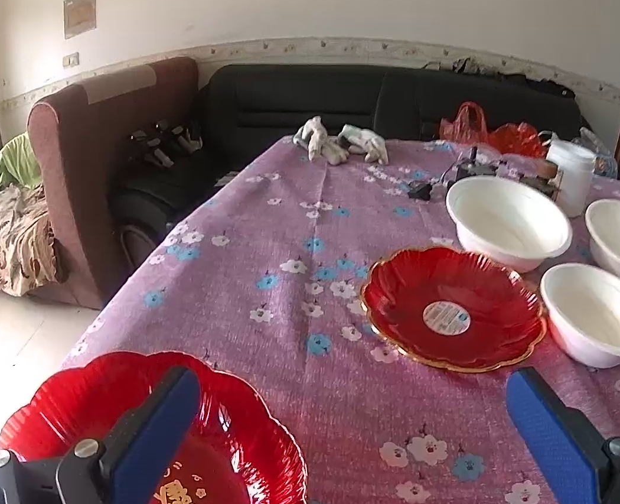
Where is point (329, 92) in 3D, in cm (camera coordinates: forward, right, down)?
(150.4, 7.1, -70.8)

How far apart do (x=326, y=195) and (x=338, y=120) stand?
1117 millimetres

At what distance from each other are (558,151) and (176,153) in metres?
1.338

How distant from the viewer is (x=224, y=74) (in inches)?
62.10

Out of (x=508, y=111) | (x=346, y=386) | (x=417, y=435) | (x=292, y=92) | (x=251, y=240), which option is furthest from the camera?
(x=292, y=92)

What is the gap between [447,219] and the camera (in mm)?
463

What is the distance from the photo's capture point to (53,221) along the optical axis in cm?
115.1

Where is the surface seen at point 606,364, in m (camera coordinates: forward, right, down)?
(0.217, 0.244, 0.094)

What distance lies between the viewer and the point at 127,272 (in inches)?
57.61

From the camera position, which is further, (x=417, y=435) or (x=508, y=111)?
(x=508, y=111)

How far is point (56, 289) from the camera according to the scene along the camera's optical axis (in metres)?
1.368

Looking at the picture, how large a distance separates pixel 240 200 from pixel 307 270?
0.183 meters

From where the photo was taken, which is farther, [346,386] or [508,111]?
[508,111]

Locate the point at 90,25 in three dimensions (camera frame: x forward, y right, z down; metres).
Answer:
(1.664, -1.458, -1.433)

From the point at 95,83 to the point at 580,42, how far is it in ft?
7.322

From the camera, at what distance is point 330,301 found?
333 millimetres

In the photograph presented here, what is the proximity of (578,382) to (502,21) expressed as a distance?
1.810 meters

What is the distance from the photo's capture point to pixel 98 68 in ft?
5.988

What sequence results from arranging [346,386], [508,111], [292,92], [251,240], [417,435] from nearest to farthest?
[417,435]
[346,386]
[251,240]
[508,111]
[292,92]

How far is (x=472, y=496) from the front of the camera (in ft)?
0.551

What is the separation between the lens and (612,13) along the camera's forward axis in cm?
108.9

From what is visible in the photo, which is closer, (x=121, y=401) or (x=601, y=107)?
(x=121, y=401)

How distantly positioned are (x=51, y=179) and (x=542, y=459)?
1.432m
